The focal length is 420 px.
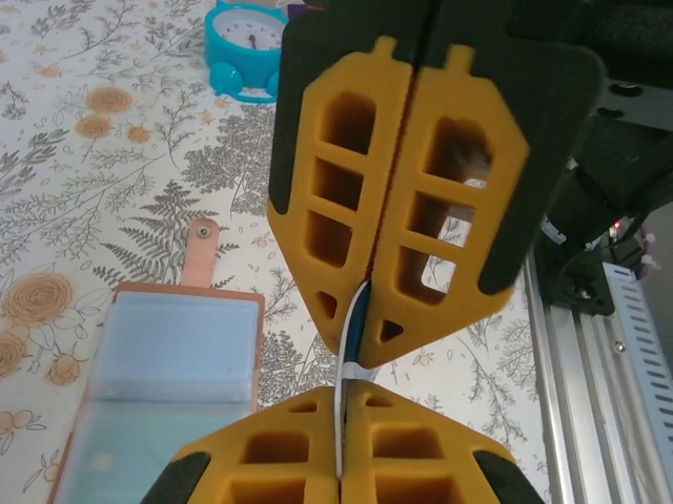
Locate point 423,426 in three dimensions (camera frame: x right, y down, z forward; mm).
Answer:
(16, 30, 71)

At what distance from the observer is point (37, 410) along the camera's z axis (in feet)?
0.790

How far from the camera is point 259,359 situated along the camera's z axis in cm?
28.6

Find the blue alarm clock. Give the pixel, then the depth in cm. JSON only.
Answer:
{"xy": [244, 47], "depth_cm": 43.0}

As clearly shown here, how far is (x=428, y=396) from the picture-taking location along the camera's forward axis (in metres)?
0.300

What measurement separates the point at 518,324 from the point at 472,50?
337mm

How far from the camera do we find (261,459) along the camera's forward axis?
7.2 centimetres

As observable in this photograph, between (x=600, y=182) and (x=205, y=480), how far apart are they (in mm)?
384

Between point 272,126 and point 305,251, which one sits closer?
point 305,251

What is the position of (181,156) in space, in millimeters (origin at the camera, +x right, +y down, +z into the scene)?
(-138, -87, 377)

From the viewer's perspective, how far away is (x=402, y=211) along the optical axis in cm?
7.6

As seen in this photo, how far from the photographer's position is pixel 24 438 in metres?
0.232

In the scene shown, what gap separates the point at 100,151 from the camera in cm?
36.0

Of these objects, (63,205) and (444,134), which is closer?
(444,134)

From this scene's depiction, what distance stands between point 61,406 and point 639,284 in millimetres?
512

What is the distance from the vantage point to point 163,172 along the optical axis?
36.3 centimetres

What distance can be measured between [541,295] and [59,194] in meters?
0.421

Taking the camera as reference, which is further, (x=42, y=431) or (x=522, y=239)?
(x=42, y=431)
